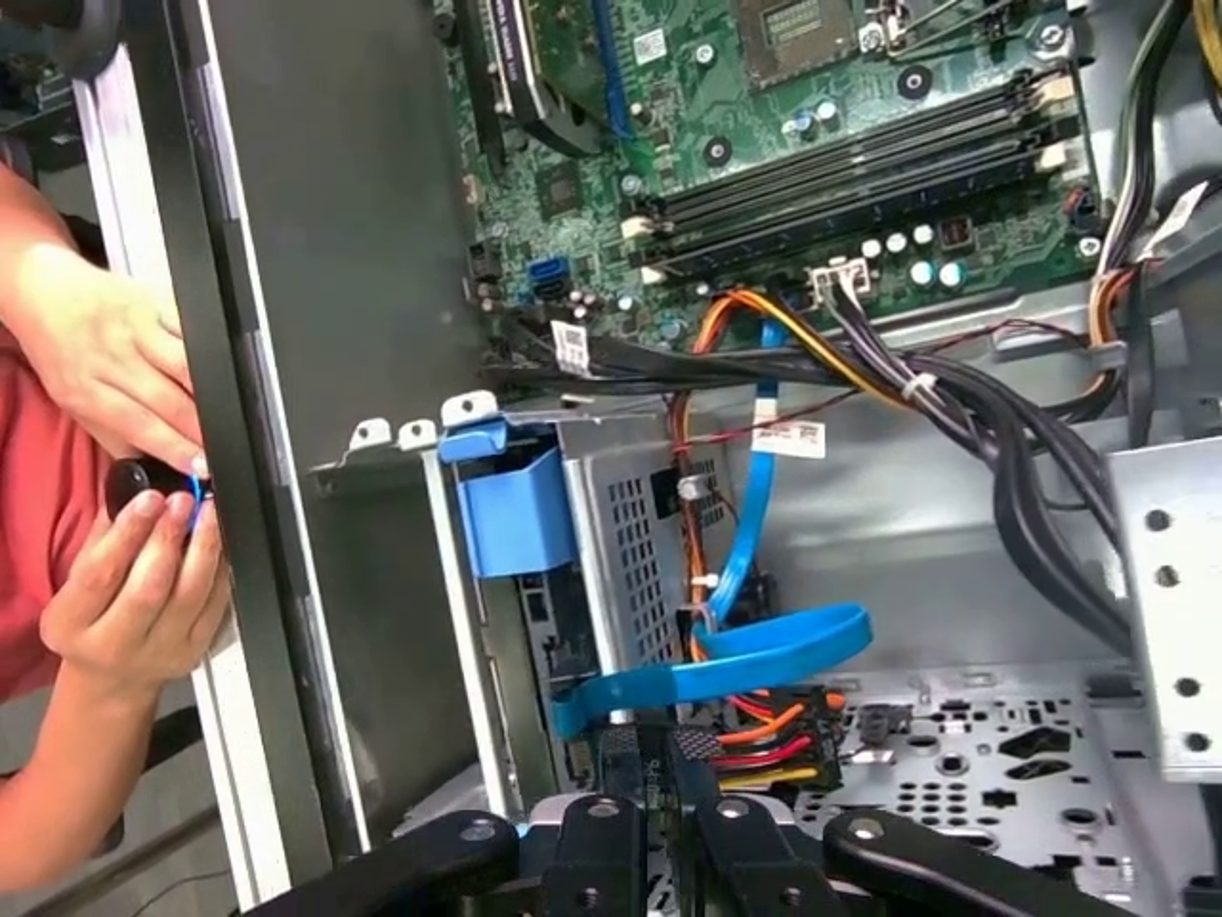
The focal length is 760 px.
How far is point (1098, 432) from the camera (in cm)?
21.5
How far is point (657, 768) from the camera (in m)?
0.14
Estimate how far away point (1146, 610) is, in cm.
13.4
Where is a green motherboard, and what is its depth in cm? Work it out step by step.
Pixel: (732, 113)
Edges: (464, 173), (1091, 173)
Size in pixels = 1091 - 464 = 627 px
Actual size: about 25.4 cm
Distance = focal length * actual size / size in pixels = 760 * 25.4 / 627 = 30.8 cm
